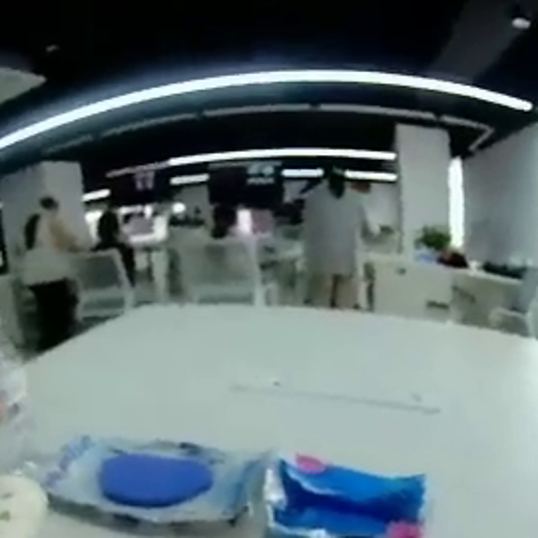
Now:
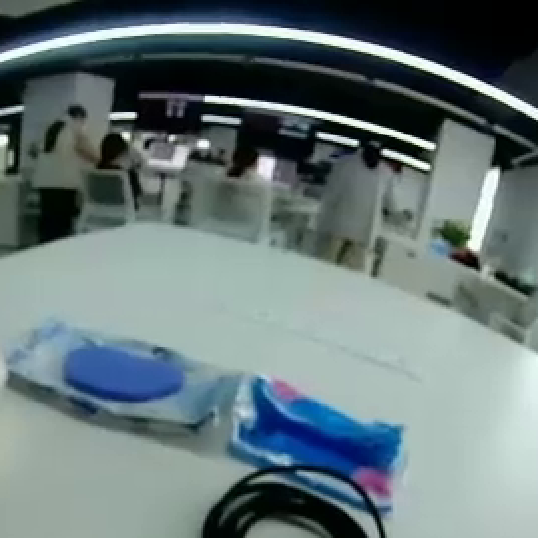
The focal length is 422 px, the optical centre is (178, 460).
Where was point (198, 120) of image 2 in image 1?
[168, 185]
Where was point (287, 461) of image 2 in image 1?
[323, 535]
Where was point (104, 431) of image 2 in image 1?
out of view
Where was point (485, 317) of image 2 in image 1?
[485, 316]
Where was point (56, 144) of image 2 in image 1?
[37, 239]
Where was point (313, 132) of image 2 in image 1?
[279, 172]
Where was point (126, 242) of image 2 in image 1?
[129, 333]
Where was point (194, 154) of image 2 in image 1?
[172, 220]
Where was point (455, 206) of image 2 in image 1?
[428, 209]
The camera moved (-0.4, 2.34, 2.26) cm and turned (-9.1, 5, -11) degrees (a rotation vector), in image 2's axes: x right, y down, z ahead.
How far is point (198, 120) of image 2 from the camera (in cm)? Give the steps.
Same point in image 1: (168, 185)
Lens distortion: too large to triangulate
Estimated depth ≈ 258.4 cm
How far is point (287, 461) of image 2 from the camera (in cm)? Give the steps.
Same point in image 1: (323, 535)
Lens distortion: too large to triangulate
Estimated depth ≈ 29.1 cm
